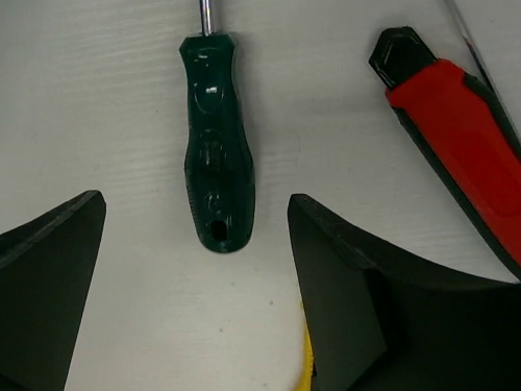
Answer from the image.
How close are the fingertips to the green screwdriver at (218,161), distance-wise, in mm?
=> 23 millimetres
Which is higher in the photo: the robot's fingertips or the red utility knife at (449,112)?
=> the red utility knife at (449,112)
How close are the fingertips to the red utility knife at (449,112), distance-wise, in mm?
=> 100 millimetres
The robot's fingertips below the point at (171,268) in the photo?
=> no
